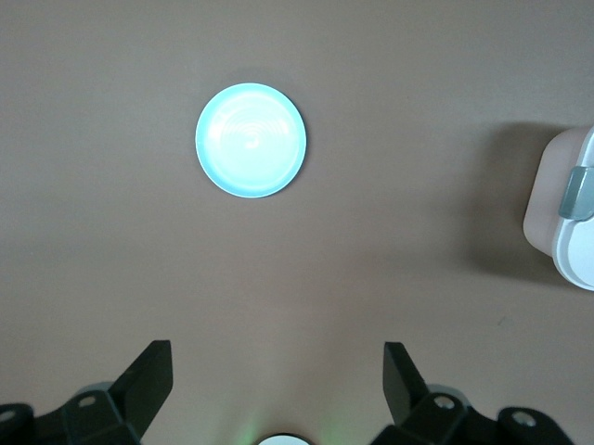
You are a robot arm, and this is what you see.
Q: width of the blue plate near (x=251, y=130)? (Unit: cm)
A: around 18.3 centimetres
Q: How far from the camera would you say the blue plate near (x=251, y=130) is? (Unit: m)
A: around 0.597 metres
